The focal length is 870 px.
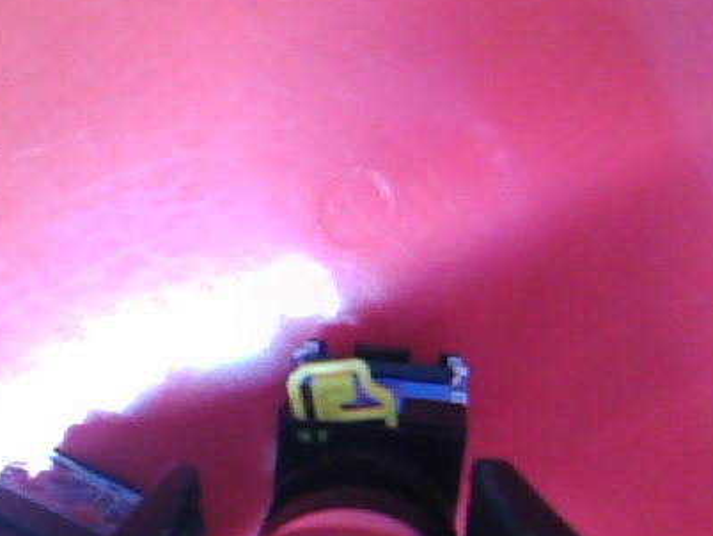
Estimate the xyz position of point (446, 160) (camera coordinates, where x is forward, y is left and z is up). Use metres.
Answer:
(0.172, -0.017, 0.021)

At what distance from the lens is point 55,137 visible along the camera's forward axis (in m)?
0.18

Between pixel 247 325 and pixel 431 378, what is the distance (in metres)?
0.05

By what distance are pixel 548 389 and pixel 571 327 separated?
0.01m

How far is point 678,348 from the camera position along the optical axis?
171 millimetres

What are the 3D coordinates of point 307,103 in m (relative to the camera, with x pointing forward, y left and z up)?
(0.173, 0.010, 0.032)

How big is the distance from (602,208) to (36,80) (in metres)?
0.12

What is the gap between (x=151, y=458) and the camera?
0.18 metres

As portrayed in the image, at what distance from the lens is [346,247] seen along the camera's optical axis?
0.17m

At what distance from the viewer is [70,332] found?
0.579 feet

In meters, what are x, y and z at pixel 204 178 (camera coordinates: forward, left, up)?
(0.174, 0.030, 0.018)

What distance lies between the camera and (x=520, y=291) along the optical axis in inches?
6.77

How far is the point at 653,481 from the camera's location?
0.565 feet

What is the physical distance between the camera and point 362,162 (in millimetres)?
172

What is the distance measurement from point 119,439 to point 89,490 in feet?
0.04

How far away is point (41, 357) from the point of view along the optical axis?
0.581 ft

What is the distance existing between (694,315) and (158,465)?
110 mm

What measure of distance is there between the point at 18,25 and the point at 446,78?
86 mm
